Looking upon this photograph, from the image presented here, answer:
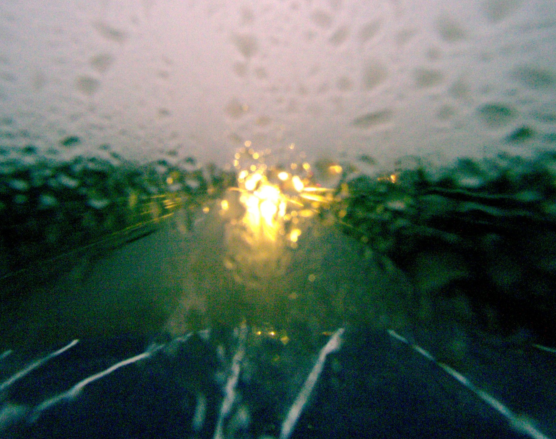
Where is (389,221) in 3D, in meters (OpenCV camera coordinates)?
(3.00, 0.02, 8.28)

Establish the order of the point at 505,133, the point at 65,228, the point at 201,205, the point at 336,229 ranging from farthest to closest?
the point at 201,205 → the point at 336,229 → the point at 65,228 → the point at 505,133

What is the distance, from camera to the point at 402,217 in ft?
25.0

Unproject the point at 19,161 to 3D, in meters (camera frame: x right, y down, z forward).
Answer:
(-26.67, -5.84, 25.96)

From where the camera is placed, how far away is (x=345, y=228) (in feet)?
33.2

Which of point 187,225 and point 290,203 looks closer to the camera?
point 187,225

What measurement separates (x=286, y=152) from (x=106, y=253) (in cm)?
664

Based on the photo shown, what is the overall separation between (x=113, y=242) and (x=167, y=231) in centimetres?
210

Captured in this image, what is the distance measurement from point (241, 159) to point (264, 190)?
116 ft

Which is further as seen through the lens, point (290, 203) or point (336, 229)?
point (290, 203)

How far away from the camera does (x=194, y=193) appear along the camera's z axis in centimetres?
2601

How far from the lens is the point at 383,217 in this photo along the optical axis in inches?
345

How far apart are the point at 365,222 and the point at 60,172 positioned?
31897mm

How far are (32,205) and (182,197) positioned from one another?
18597mm

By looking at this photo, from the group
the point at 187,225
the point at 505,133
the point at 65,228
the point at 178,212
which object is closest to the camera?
the point at 505,133

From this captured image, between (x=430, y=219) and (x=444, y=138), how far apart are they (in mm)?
5400

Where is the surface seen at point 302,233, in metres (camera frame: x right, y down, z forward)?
(0.74, 0.45, 9.59)

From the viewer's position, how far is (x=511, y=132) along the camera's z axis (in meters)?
2.12

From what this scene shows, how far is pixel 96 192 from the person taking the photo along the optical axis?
84.5 feet

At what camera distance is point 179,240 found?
8.59 m

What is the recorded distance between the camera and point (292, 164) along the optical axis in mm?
3020

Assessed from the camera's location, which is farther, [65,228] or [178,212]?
[178,212]

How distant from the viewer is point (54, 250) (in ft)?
24.3
